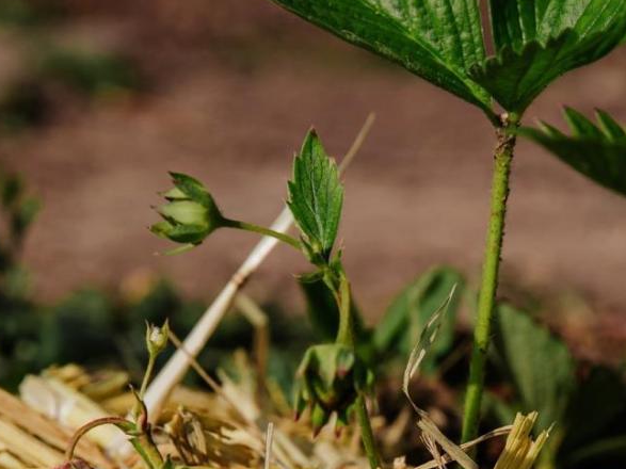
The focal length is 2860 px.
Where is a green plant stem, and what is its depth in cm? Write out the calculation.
Location: (487, 277)
Opposite edges: (464, 445), (510, 118)
Span in the image = √((510 - 464)² + (445 - 118)²) = 330 px
Actual span ≈ 6.1 cm
Depth = focal length × actual span / span in the image = 2860 × 6.1 / 330 = 52.9 cm
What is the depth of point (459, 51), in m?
0.518
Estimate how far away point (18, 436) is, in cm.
58.2
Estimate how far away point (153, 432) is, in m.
0.576
